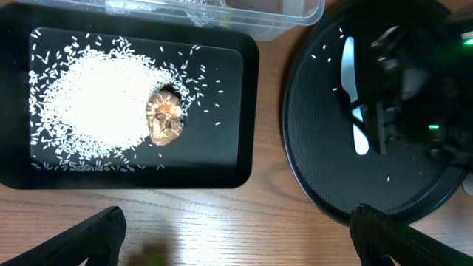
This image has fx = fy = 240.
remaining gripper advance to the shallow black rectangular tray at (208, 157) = 8 in
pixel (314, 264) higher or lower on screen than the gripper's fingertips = lower
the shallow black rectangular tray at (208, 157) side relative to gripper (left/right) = left
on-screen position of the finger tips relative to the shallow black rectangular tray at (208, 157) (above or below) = below
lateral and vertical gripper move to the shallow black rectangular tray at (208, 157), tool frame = 2 in to the left, 4 in down
